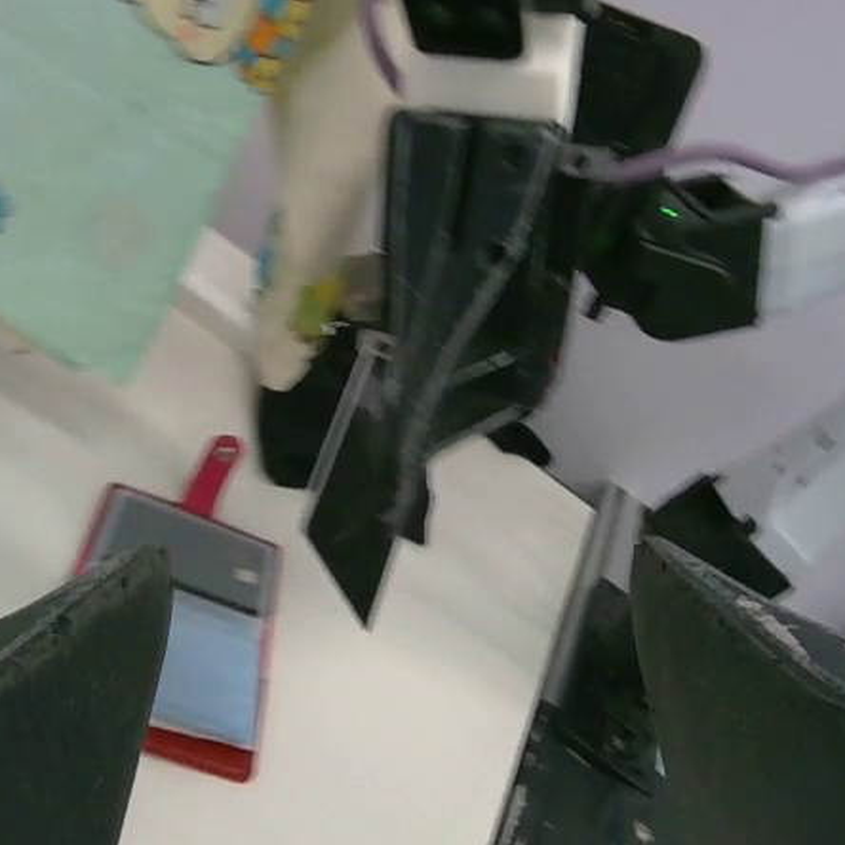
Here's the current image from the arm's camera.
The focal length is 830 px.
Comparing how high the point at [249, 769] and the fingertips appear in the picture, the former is lower.
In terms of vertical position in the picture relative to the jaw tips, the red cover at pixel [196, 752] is further down.
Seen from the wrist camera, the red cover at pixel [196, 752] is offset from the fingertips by 8.9cm left.
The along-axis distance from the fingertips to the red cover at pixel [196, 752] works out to 4.5cm.
